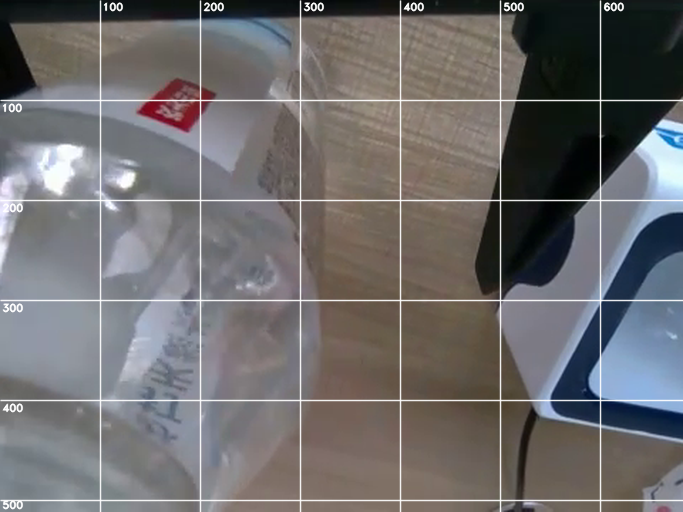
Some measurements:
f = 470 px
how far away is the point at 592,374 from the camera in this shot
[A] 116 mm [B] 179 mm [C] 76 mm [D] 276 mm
[B] 179 mm
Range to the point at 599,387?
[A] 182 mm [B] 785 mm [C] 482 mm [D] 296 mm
[A] 182 mm
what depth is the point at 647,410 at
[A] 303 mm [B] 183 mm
[B] 183 mm
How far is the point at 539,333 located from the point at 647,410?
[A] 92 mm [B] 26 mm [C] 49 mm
[C] 49 mm
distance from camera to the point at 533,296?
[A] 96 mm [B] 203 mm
[B] 203 mm
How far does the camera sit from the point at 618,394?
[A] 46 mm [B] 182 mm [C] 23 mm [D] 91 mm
[B] 182 mm
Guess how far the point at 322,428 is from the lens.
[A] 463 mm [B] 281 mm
[B] 281 mm
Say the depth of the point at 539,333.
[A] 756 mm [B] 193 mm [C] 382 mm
[B] 193 mm
